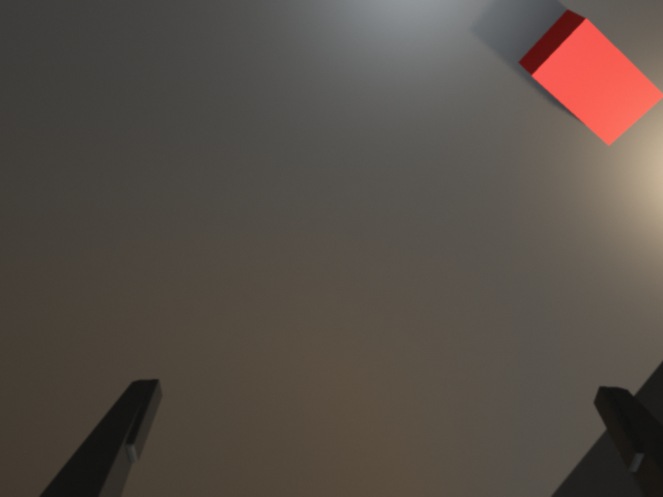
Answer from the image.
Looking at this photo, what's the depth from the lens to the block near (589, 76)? 283 mm, roughly.
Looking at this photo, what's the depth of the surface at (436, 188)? 350 mm, roughly.
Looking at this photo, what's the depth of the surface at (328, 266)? 384 mm, roughly.
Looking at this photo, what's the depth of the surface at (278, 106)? 324 mm, roughly.
